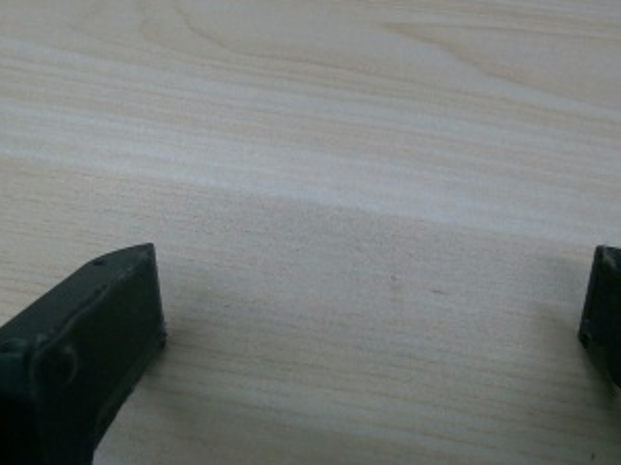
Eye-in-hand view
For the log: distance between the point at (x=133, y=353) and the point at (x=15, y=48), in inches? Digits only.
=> 4.7
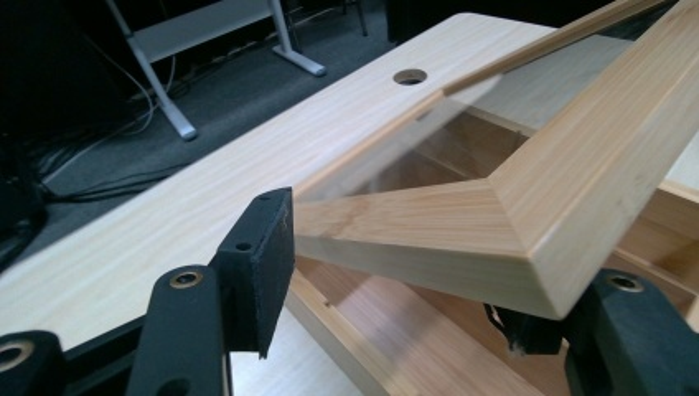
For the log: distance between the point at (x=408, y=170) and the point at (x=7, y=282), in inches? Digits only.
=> 16.2
